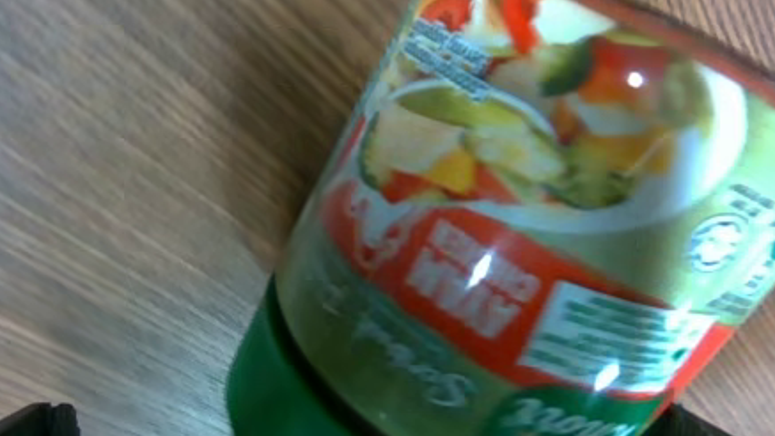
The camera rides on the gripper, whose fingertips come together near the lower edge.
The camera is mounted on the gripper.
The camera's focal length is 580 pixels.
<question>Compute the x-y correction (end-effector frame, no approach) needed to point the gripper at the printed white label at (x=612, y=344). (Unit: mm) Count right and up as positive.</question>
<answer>+33, +29</answer>
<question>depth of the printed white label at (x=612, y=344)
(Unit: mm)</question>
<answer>71</answer>
